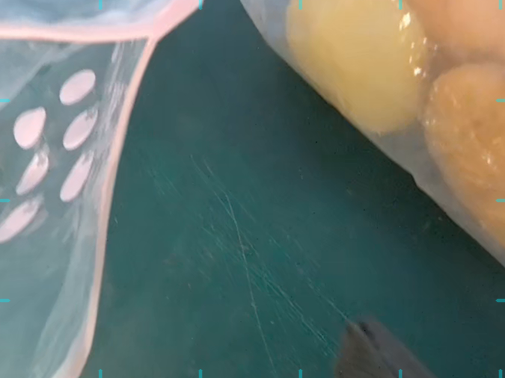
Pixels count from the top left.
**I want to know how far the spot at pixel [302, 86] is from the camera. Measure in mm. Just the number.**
302

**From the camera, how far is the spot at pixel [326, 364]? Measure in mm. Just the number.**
270

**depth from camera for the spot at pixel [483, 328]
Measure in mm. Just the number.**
277

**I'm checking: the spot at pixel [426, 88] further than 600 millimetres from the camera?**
No.

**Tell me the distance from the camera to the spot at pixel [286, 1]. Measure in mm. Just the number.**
266

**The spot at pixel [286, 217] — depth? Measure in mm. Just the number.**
284

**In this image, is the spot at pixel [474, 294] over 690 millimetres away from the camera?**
No.

